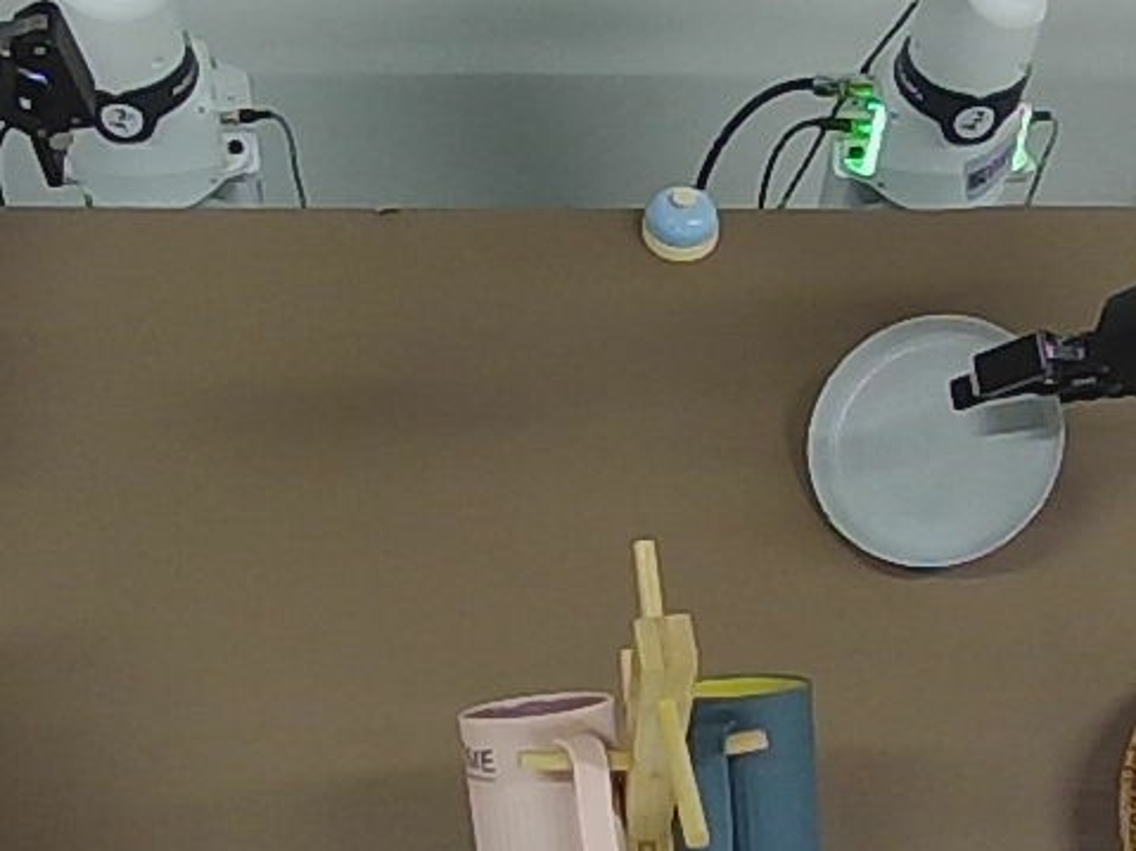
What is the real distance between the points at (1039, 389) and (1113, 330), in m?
0.066
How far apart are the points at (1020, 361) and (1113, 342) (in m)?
0.057
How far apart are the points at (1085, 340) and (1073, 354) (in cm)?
1.1
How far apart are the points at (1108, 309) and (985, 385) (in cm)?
8.9
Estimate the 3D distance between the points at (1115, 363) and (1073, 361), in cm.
2.8
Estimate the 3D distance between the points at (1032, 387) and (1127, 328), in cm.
7.8
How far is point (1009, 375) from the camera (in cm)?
92.8
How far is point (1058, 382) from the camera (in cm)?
94.4
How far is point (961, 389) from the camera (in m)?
0.984
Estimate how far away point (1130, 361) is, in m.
0.893
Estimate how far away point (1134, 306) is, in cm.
89.0
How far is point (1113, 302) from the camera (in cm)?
91.2
